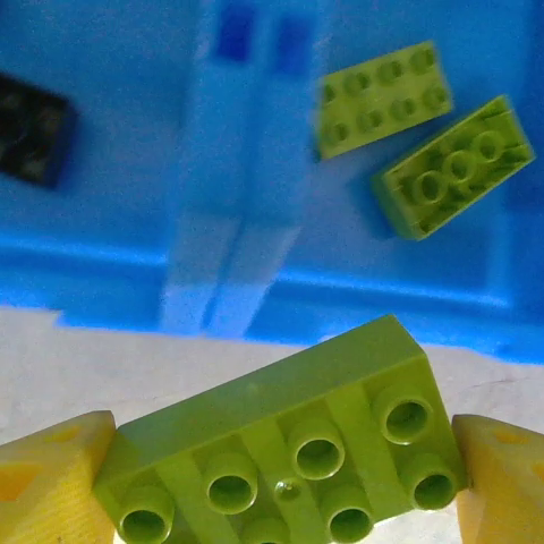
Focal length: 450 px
With pixel x increasing to the right, is the green lego seen at [380, 96]'s x-coordinate minus the image centre's x negative or positive?
A) positive B) negative
A) positive
Which half of the picture would contain the green lego seen at [380, 96], right or left, after a flip that keeps the left and right edges where they are?
A) left B) right
B) right
A graduated filter darkens the photo progressively toward its bottom edge. Which of the green lego seen at [380, 96] or the lime-green lego seen at [442, 178] gets darkened more?
A) the lime-green lego B) the green lego
A) the lime-green lego
